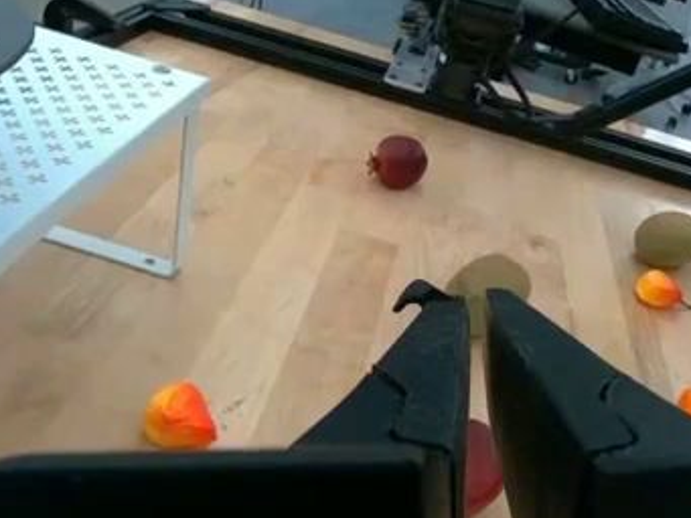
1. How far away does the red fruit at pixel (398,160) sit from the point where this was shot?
58.1cm
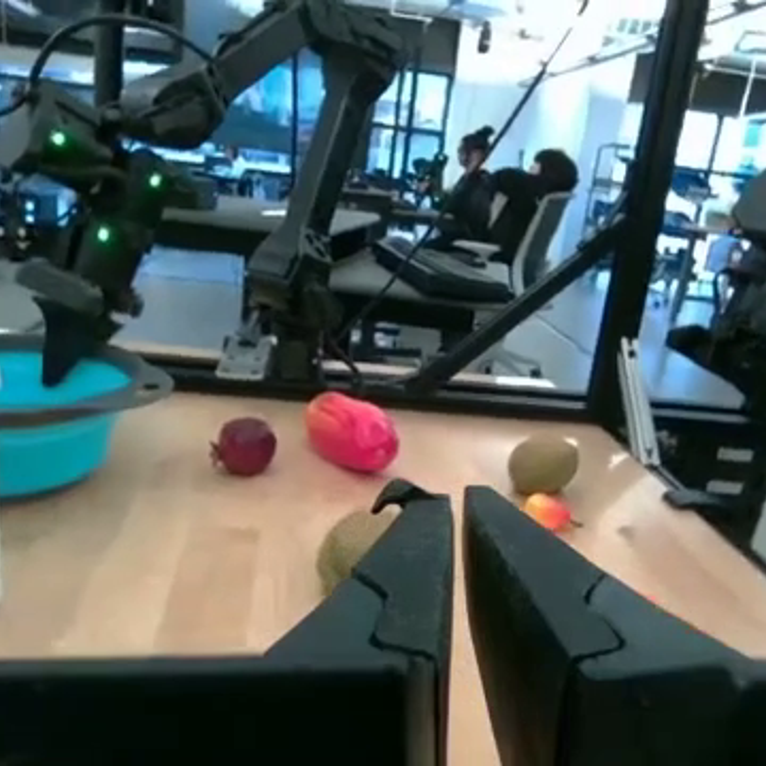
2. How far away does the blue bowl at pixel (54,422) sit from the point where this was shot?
43.8cm
